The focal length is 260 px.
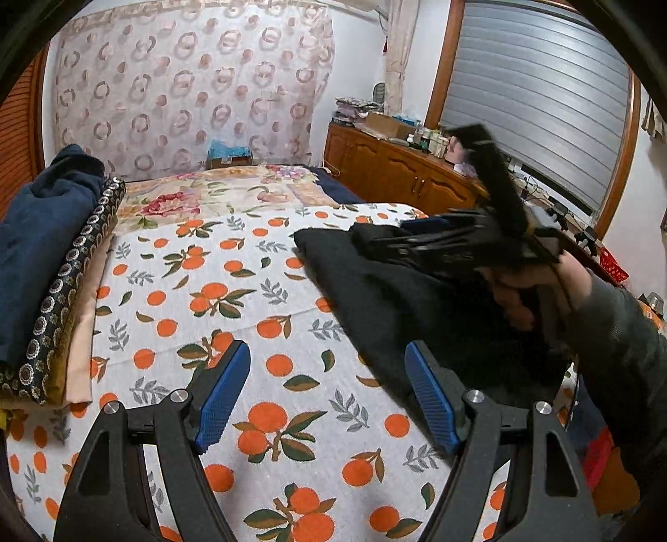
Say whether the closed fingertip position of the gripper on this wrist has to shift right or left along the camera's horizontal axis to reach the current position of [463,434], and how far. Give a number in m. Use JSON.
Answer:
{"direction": "right", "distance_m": 0.042}

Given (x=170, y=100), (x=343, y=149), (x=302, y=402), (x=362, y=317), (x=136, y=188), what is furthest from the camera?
(x=343, y=149)

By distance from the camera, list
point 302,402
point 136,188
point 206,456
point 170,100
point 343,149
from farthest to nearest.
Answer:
point 343,149 → point 170,100 → point 136,188 → point 302,402 → point 206,456

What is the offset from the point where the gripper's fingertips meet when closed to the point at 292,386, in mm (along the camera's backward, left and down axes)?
(-50, 27, 44)

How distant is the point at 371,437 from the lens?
0.159 meters

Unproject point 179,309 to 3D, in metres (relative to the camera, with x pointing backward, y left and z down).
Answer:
(-0.207, 0.136, 0.026)

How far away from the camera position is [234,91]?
55.47 inches

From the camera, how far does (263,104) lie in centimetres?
158.1

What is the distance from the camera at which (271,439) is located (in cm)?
14.5

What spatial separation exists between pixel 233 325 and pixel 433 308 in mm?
187

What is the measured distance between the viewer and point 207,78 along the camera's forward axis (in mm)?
1238

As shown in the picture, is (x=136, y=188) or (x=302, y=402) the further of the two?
(x=136, y=188)

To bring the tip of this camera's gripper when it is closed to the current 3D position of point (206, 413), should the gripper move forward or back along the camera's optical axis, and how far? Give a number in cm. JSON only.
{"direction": "back", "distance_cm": 6.3}

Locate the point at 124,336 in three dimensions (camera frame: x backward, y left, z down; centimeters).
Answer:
(-16.8, 17.6, 4.8)

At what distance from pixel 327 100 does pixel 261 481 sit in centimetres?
235.5

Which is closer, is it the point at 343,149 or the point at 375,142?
the point at 375,142

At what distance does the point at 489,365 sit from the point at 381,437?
0.395 ft

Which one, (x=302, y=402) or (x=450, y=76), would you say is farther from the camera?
(x=450, y=76)

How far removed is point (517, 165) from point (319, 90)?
1.608 m

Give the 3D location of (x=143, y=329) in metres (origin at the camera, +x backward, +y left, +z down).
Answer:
(-0.180, 0.161, 0.042)

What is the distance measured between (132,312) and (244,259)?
0.449 feet

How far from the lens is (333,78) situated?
1.670 meters

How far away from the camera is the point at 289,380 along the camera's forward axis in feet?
0.602

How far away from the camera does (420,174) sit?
4.488 feet

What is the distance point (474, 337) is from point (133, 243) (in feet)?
1.329

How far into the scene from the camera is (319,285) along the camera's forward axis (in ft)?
0.884

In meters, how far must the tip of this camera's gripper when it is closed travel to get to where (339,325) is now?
0.104
